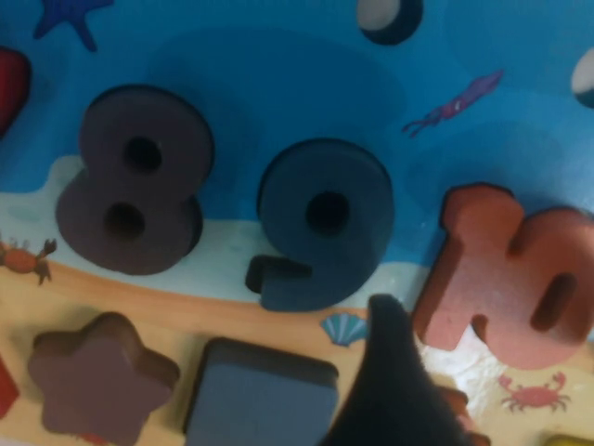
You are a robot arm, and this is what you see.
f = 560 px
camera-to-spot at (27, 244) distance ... 13.3 centimetres
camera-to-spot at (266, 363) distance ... 14.0 centimetres
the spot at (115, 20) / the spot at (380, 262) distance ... 7.8 centimetres
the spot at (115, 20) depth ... 11.3 centimetres
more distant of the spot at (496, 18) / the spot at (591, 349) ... The spot at (591, 349)
